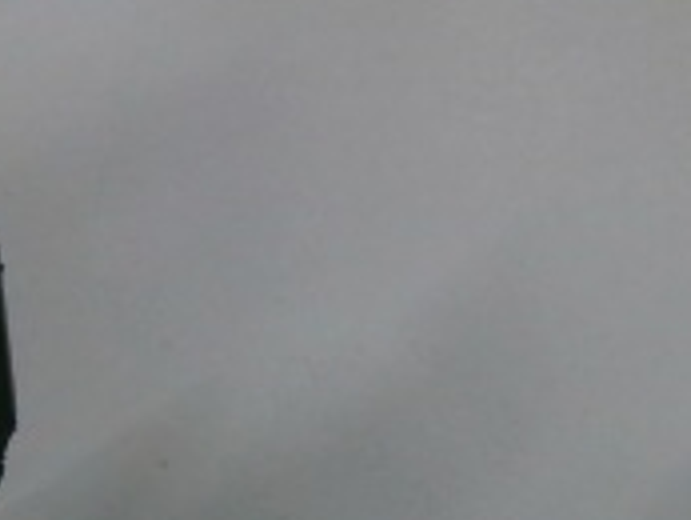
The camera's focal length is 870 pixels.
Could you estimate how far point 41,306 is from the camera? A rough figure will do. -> ~14 centimetres.
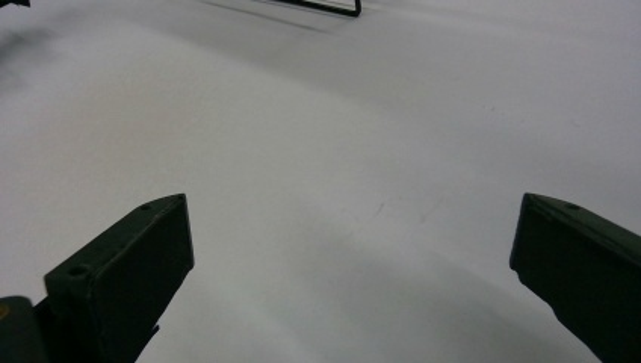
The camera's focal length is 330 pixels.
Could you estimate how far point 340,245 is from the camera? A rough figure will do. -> ~14 centimetres.
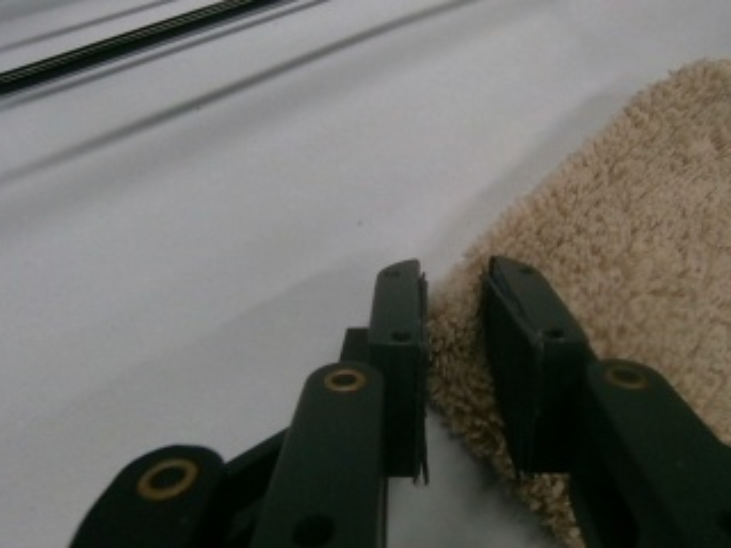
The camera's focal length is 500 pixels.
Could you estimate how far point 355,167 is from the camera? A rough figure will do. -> ~13 centimetres.
